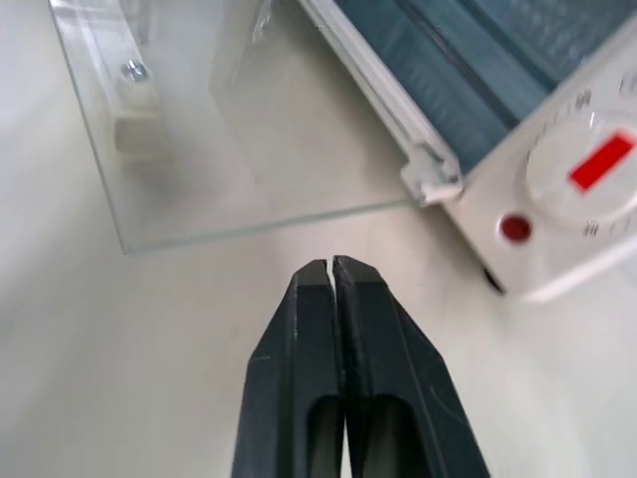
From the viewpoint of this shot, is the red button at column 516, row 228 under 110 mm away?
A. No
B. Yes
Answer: A
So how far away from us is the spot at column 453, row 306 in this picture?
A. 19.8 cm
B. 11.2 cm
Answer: A
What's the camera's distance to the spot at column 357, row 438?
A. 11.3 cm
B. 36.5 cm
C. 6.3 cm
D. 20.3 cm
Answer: C
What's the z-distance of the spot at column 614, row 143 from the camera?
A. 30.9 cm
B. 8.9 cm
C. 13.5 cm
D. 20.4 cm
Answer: C
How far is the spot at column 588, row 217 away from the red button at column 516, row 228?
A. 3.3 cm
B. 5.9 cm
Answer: A
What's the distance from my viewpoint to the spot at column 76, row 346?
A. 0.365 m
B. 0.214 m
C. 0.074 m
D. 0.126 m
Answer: D
